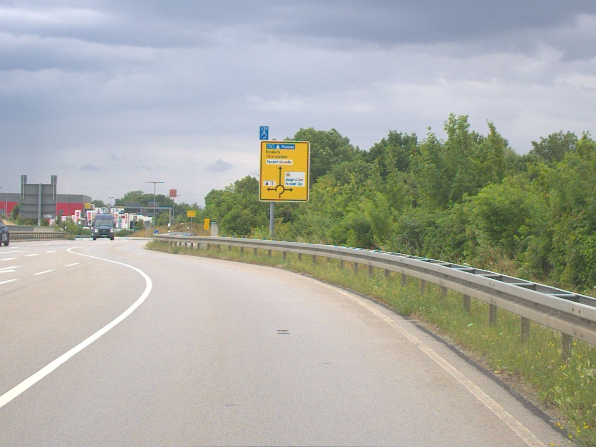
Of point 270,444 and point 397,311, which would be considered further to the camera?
point 397,311

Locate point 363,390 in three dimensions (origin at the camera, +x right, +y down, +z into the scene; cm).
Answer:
(56, 143, 1099)

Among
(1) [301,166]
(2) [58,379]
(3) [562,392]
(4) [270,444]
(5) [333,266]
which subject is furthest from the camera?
(1) [301,166]

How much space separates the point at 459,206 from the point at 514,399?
102ft

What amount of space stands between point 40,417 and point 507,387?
13.4ft

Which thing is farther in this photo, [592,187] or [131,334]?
[592,187]

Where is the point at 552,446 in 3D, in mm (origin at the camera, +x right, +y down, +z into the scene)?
(1680, 1461, 8438)

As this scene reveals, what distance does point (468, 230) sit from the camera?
36.5 meters

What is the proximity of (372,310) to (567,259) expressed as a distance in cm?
853

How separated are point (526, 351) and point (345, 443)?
491 centimetres

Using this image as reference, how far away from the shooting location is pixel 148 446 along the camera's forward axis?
329 inches

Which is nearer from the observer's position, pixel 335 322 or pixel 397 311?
pixel 335 322

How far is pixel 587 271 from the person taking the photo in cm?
2626

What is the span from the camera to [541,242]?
29.6 m

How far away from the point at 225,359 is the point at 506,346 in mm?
2972

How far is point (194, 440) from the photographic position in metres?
8.65

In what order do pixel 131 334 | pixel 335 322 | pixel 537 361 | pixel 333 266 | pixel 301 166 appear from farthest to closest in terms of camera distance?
pixel 301 166
pixel 333 266
pixel 335 322
pixel 131 334
pixel 537 361

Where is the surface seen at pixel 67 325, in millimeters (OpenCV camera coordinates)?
(-3140, 1386, 17368)

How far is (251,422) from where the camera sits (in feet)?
30.8

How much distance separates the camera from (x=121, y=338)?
1546cm

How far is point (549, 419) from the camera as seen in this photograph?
9382 mm

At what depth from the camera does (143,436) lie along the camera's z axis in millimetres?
8712

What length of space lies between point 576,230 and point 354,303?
7089 millimetres
